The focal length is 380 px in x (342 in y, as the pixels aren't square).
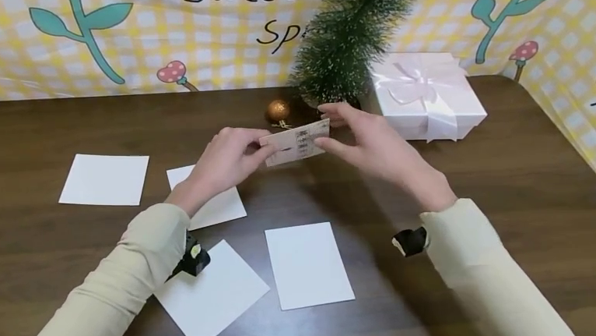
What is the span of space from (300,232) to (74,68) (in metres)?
0.43

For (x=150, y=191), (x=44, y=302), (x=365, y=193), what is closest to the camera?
(x=44, y=302)

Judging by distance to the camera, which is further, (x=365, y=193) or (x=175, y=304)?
(x=365, y=193)

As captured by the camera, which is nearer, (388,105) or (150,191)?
(150,191)

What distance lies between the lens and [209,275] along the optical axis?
1.522 ft

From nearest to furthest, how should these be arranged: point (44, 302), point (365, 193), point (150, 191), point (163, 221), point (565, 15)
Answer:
point (163, 221)
point (44, 302)
point (150, 191)
point (365, 193)
point (565, 15)

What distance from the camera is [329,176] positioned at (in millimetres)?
583

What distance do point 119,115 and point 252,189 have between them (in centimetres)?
26.7

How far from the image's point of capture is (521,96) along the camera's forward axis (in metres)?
0.75

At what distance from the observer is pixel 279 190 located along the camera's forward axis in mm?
554

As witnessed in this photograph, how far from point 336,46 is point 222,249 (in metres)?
0.32

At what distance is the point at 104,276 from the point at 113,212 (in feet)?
0.61

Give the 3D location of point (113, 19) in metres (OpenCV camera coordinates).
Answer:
(-0.255, -0.228, 0.485)

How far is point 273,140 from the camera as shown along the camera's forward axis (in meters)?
0.48

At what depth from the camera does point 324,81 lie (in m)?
0.54

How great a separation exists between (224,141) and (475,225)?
269 mm

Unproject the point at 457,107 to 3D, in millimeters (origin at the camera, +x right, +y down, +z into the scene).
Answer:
(230, -99, 589)

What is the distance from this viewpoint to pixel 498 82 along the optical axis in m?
0.77

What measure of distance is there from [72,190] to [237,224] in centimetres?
23.7

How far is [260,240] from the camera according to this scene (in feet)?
1.65

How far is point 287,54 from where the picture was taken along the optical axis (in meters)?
0.62

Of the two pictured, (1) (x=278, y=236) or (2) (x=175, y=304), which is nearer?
(2) (x=175, y=304)

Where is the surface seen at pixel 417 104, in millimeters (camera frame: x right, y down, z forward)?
(173, -104, 584)
